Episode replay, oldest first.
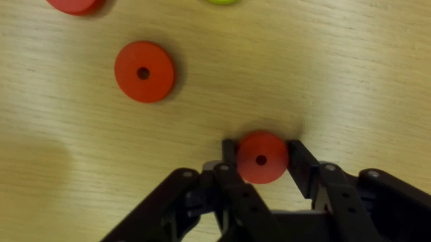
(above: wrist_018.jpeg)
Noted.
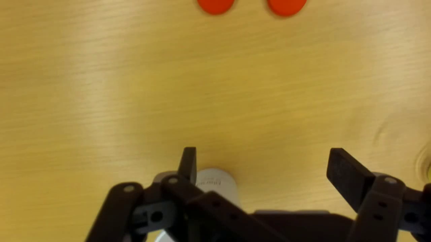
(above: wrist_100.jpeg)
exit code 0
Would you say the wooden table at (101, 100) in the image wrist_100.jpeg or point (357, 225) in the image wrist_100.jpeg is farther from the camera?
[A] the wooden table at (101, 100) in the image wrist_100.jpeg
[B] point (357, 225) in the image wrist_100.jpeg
[A]
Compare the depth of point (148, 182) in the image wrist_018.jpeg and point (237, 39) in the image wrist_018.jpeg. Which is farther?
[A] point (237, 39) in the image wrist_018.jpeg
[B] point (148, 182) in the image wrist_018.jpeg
[B]
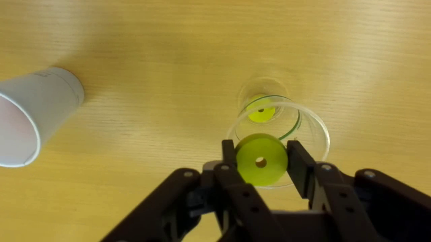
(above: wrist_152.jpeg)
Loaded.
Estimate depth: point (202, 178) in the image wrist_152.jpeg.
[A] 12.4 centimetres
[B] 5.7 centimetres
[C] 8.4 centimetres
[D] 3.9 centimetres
[A]
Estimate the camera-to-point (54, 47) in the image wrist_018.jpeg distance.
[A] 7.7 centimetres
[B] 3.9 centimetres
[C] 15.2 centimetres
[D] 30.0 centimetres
[C]
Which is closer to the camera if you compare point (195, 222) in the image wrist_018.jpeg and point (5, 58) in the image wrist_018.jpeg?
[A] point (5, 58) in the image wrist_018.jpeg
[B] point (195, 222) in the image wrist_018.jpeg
[B]
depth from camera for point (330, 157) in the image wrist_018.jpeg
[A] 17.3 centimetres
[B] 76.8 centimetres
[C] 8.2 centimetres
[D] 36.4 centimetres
[A]
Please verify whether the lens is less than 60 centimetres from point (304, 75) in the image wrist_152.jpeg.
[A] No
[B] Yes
[B]
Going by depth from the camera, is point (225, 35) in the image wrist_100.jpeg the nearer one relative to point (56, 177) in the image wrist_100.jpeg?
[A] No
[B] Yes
[B]
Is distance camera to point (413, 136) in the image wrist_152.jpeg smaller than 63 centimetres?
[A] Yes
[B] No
[A]
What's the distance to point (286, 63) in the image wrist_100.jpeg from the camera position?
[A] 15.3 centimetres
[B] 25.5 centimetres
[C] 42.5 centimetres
[B]
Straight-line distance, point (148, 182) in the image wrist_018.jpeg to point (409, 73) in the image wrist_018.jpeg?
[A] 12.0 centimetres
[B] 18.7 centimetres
[B]
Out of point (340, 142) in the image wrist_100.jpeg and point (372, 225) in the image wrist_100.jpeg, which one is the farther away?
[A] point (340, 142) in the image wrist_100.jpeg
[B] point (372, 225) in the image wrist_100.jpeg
[A]
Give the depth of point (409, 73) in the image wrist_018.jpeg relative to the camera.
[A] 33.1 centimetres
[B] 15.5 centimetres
[B]
